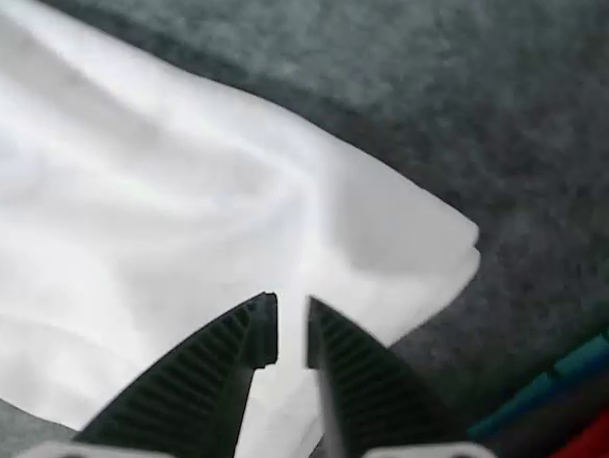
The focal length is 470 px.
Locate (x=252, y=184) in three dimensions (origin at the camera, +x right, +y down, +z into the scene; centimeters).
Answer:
(-1.7, -1.4, 14.9)

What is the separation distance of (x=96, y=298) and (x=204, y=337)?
8.7 centimetres

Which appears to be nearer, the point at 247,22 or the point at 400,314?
the point at 247,22

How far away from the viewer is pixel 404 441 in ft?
0.26

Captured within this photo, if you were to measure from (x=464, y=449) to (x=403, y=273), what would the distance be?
0.08m

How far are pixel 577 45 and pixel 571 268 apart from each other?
71mm

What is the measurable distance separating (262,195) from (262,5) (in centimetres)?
5.5

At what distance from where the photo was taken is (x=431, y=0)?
121mm

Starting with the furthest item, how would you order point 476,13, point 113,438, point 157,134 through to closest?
point 157,134, point 476,13, point 113,438

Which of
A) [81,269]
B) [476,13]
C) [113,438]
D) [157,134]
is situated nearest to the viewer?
[113,438]

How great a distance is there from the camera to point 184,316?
0.18 meters

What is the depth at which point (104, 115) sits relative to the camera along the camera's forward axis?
0.14 metres

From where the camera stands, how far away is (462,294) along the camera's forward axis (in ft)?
0.54

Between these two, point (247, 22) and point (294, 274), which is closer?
point (247, 22)

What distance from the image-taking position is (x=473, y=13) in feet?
0.40

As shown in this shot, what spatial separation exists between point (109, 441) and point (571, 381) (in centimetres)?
14.7

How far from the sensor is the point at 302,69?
0.13 meters

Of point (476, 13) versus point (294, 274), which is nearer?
point (476, 13)

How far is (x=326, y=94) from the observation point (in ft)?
0.44

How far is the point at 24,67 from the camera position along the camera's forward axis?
0.14 m

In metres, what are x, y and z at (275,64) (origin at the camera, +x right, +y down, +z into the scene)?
(-0.008, -0.046, 0.132)

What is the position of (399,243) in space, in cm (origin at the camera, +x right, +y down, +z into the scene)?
(3.0, 0.4, 14.9)

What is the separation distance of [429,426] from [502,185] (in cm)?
8.6
